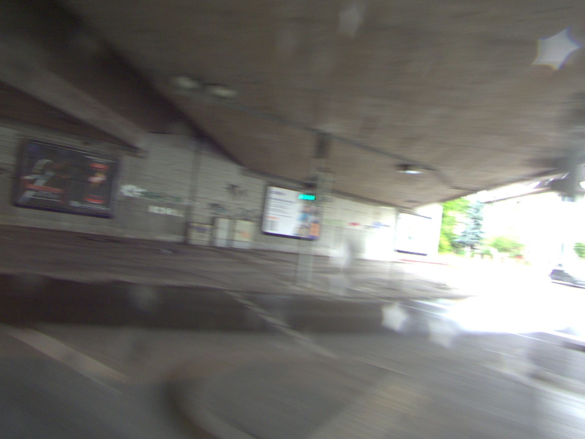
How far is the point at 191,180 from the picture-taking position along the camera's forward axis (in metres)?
18.8

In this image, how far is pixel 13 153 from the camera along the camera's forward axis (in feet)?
49.2

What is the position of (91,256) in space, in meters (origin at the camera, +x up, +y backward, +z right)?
(-0.95, -9.87, -5.47)

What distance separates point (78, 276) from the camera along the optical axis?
24.7 ft

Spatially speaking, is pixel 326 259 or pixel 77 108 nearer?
pixel 77 108

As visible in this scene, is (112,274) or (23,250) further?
(23,250)

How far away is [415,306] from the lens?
9.47m

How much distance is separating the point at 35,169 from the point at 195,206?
6978 mm

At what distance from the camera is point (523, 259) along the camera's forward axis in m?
53.2

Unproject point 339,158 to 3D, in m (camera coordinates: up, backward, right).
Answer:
(2.19, -14.07, 1.76)

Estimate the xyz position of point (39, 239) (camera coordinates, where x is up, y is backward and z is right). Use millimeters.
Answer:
(-631, -12010, -8374)

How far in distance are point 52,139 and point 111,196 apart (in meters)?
3.23

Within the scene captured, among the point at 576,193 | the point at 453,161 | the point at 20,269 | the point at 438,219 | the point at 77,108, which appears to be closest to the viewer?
the point at 576,193

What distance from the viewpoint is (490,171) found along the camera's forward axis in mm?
12358

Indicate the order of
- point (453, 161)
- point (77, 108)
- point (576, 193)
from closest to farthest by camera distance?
point (576, 193) → point (453, 161) → point (77, 108)

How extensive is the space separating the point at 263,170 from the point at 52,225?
1015cm

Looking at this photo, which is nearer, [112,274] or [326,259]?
[112,274]

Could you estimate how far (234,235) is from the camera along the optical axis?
64.4 ft

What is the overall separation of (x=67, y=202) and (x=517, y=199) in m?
59.9

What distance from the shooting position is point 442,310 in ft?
30.5

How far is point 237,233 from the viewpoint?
19.7m

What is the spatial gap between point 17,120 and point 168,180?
640 cm

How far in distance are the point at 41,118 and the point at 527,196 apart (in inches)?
2337
